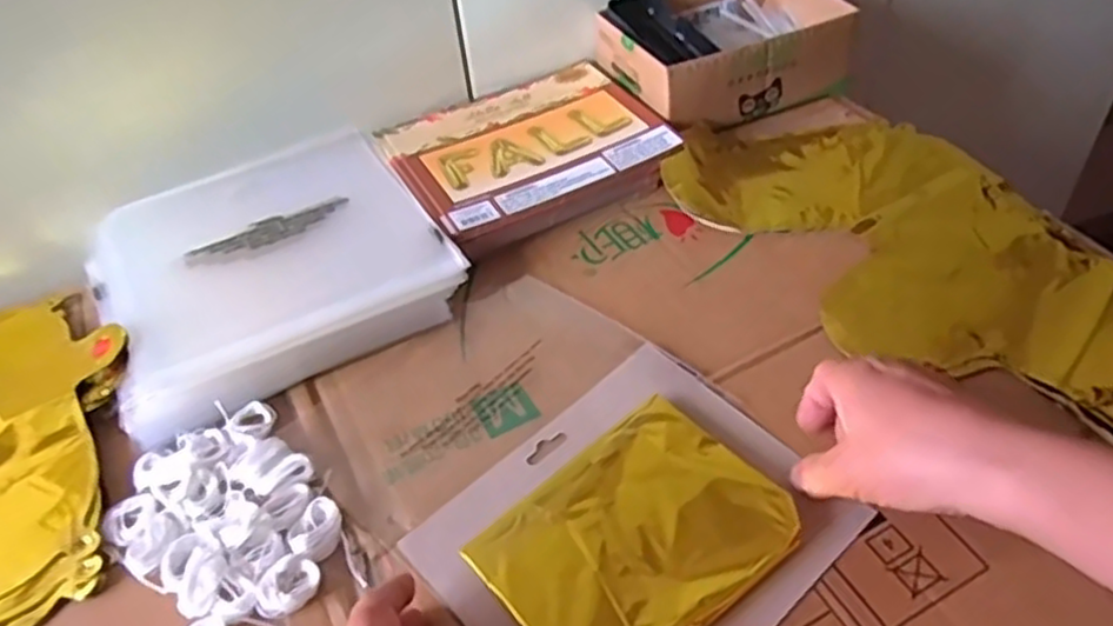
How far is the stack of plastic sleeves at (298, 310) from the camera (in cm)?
58.2
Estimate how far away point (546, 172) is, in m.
0.65
